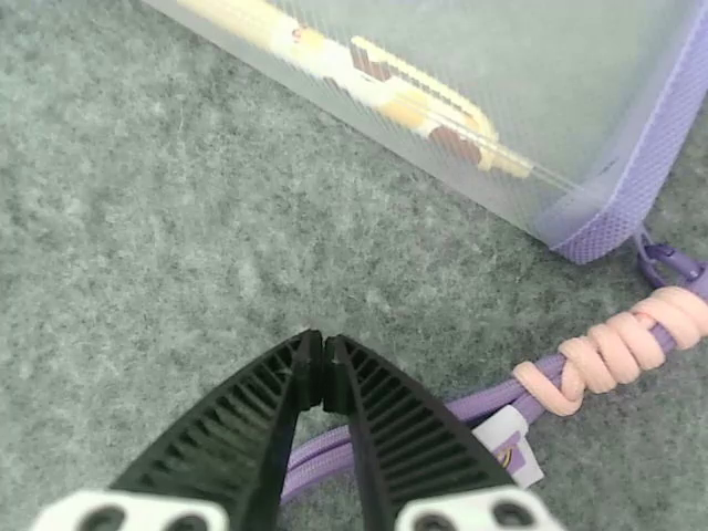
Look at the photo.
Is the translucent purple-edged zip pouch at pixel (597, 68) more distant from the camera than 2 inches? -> yes
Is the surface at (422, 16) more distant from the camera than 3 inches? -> yes
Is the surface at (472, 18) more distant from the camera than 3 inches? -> yes
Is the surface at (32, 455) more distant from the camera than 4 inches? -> yes
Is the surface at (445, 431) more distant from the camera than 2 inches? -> yes
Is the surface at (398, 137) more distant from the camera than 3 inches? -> yes
